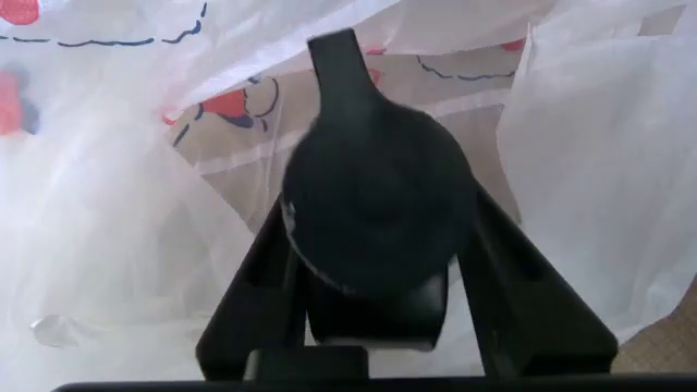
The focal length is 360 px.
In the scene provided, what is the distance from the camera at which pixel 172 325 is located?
174 mm

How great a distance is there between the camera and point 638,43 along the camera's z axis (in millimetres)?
138

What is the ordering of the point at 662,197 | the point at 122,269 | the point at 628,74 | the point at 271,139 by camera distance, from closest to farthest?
the point at 662,197
the point at 628,74
the point at 122,269
the point at 271,139

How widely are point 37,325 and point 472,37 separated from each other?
0.234 meters

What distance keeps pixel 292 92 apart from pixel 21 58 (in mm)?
119

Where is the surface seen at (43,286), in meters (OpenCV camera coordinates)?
(-0.126, 0.038, 0.145)

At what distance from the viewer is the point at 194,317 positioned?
0.177 metres

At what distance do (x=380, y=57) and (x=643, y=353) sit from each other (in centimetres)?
19.0

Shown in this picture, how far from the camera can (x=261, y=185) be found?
0.654 ft

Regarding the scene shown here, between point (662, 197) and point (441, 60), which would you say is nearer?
point (662, 197)

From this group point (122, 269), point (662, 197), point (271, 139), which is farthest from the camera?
point (271, 139)

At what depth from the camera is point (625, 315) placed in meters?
0.115

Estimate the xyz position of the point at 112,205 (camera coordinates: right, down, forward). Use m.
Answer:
(-0.109, 0.004, 0.162)

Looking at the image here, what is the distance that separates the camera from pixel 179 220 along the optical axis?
189 millimetres

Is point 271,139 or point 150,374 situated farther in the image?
point 271,139

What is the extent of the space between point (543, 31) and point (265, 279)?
0.175 metres

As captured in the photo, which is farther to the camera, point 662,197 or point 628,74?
point 628,74

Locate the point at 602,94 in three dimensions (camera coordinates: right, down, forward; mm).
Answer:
(103, -41, 144)

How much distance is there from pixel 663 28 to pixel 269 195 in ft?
0.609

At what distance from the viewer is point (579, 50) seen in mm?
155

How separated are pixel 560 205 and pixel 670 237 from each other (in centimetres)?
3.8

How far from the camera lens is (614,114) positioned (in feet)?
0.452

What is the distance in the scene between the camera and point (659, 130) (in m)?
0.120
